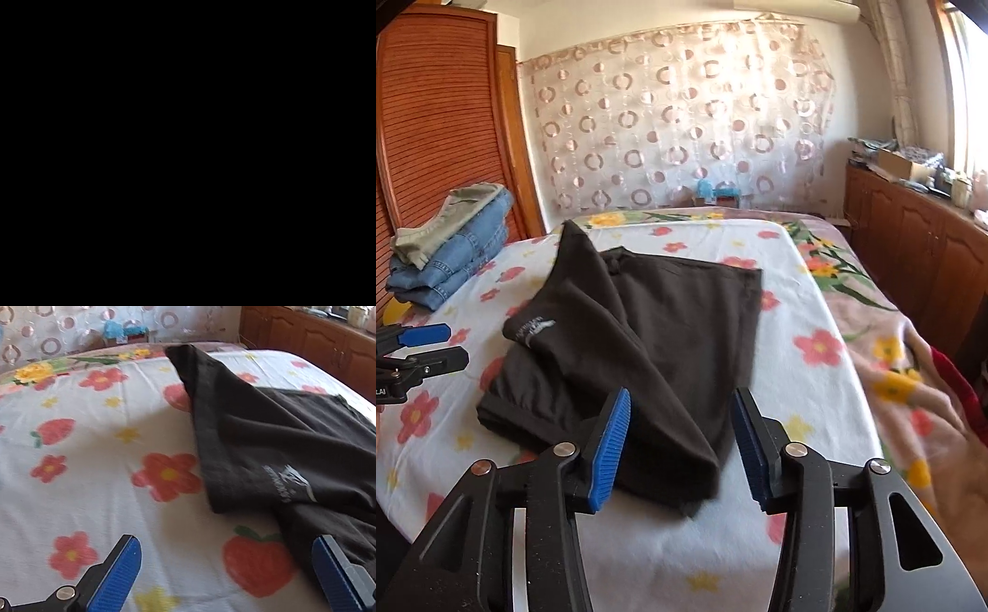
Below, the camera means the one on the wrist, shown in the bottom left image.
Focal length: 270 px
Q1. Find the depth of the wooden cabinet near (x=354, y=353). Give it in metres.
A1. approx. 1.161 metres

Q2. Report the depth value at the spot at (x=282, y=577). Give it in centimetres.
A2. approx. 14.4 centimetres

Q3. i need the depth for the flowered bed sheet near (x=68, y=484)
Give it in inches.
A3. approx. 7.9 inches

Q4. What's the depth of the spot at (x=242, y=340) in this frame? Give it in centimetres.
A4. approx. 206.9 centimetres

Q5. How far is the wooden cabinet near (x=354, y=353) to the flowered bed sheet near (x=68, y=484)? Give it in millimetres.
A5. approx. 1488 millimetres

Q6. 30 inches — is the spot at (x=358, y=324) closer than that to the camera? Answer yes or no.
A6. no

